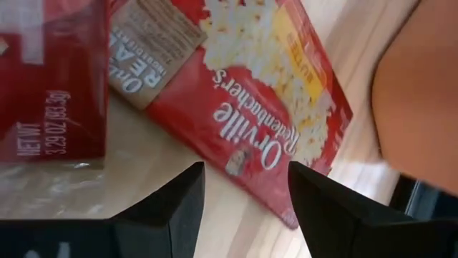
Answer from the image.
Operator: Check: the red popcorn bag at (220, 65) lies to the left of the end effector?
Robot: Yes.
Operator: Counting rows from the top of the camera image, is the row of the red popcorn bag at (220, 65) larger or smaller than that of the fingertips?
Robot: Smaller.
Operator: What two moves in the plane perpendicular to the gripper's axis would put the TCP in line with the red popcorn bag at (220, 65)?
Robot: Left: 14 millimetres / up: 47 millimetres.
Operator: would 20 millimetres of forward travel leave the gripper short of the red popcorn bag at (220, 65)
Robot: No.
